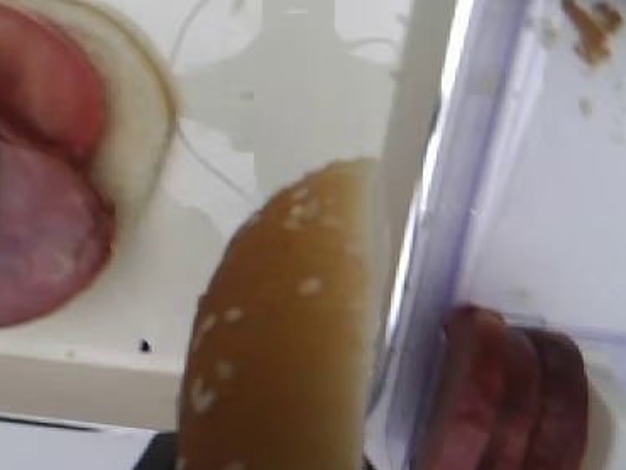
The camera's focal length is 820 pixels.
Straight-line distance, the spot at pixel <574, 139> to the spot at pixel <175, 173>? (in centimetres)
About 11.7 centimetres apart.
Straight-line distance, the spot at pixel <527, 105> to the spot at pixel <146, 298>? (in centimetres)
About 12.9 centimetres apart.
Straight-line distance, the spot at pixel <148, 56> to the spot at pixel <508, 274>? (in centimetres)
About 12.7 centimetres apart.
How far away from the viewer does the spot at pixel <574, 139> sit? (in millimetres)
The depth is 247 millimetres.
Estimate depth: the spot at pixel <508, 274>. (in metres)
Approximately 0.260 metres.
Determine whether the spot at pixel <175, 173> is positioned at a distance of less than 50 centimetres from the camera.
yep
